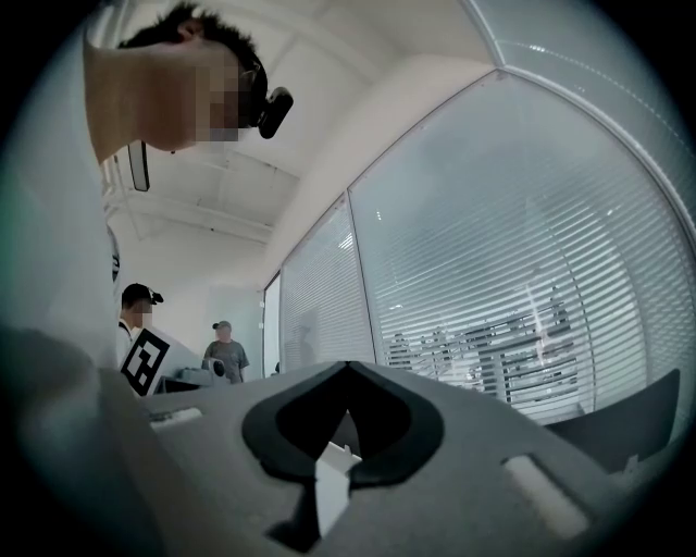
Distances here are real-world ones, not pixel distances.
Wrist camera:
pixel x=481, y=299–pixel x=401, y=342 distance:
311 millimeters
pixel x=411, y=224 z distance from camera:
623 millimeters
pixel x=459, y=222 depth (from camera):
475 millimeters
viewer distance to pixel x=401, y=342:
576 millimeters
